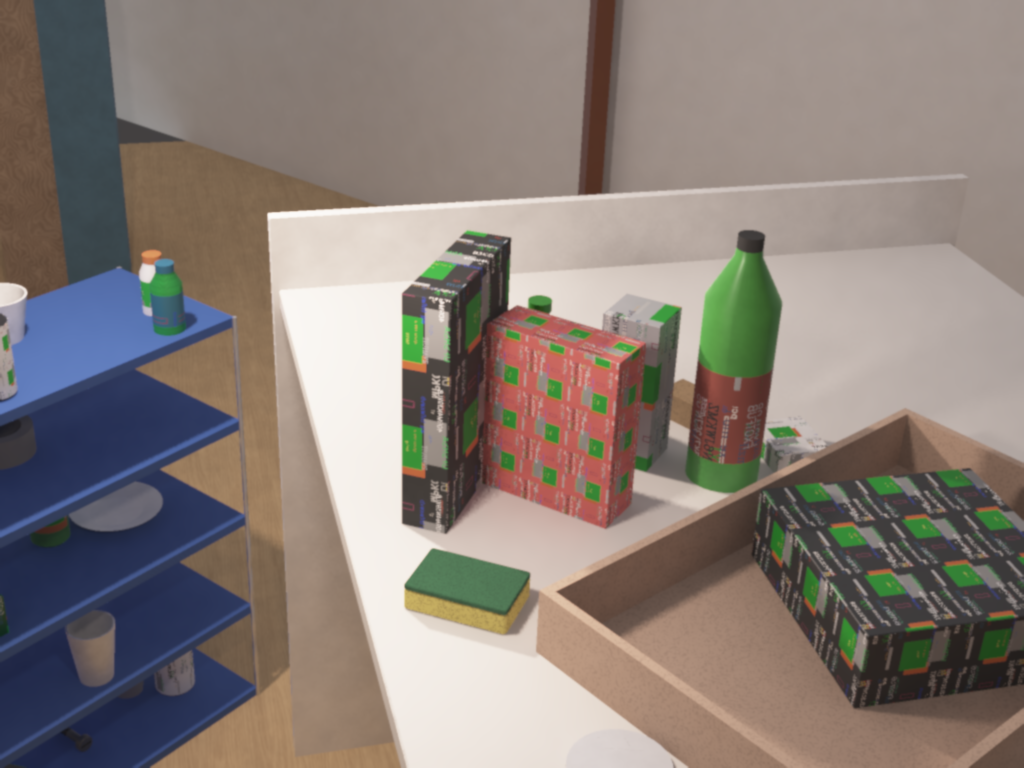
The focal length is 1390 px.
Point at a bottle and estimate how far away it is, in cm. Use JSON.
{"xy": [734, 371], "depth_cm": 157.2}
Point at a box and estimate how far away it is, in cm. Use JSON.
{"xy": [900, 581], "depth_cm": 134.9}
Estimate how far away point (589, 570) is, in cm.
137.2
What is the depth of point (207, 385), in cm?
378.6
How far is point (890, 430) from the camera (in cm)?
166.8
